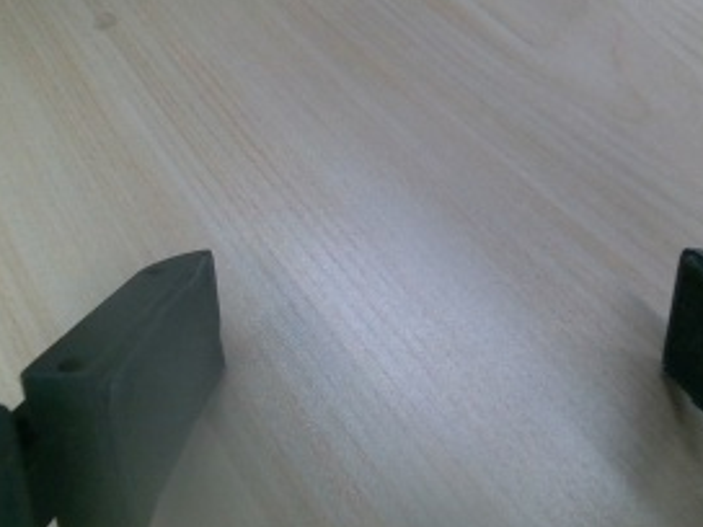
> Depth estimate for the spot at pixel (368, 471), please. In metres, please.
0.095
> camera to the spot at pixel (595, 339) distance pls
In metres, please.
0.102
> Checking: how far is the spot at pixel (639, 484) from my camera right now, in metres?
0.091
> I'd like the distance from the camera to the spot at pixel (673, 412). In metres, please.
0.095
> From this vantage point, how far off is the spot at pixel (45, 9), in metres?
0.155
